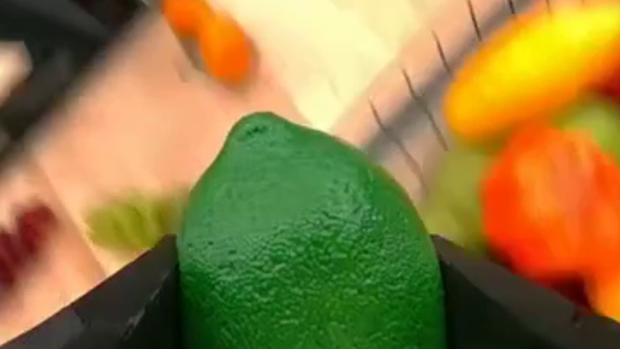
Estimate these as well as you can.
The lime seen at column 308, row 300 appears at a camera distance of 0.083 metres.
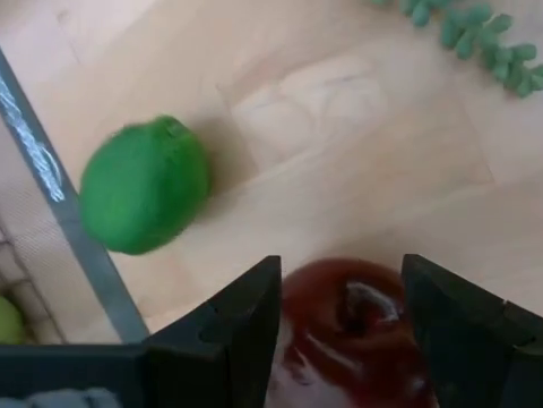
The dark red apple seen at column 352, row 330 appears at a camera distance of 0.111 metres.
